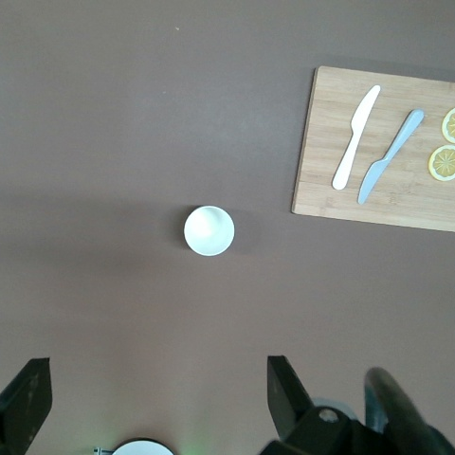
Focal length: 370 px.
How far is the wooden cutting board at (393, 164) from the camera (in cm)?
60.4
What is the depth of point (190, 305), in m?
0.666
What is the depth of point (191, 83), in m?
0.593
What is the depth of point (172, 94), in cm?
59.6
